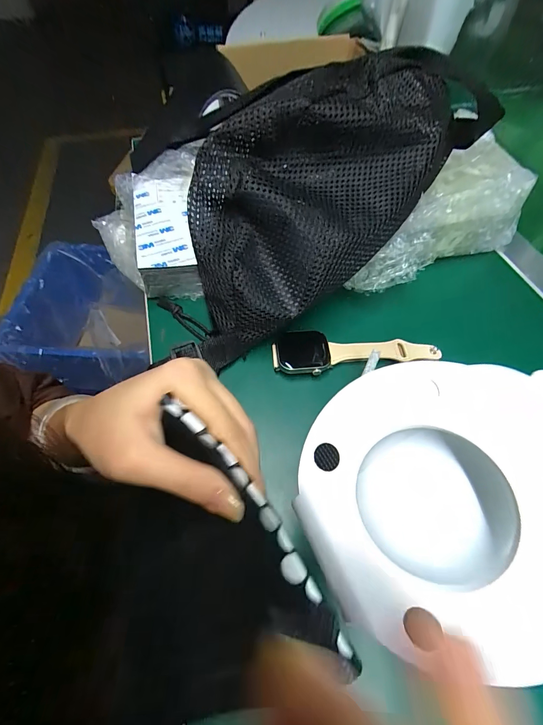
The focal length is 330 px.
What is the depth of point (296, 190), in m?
0.19
